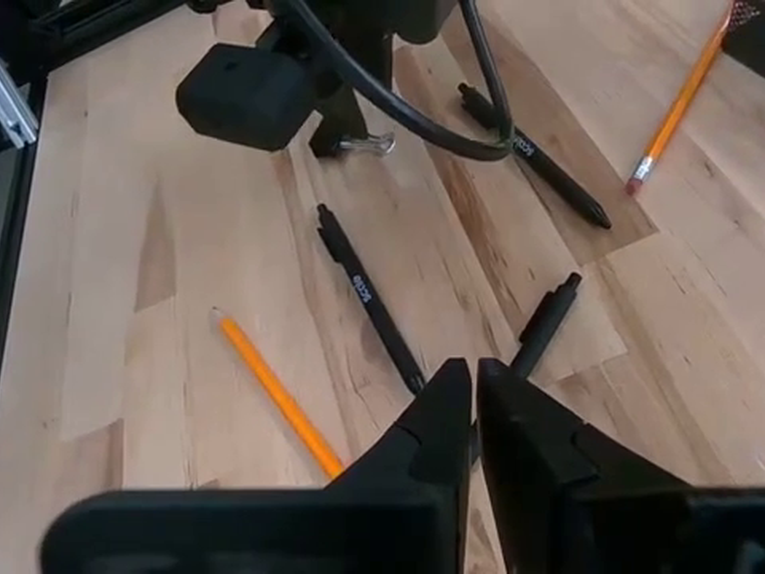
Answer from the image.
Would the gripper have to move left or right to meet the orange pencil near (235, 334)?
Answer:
left
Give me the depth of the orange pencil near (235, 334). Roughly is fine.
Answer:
11 inches
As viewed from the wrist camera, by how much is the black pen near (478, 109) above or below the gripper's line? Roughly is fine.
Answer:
up 2 inches
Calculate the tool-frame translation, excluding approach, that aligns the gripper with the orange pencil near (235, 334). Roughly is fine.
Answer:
left 5 inches, down 3 inches
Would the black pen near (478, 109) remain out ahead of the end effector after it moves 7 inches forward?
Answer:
yes
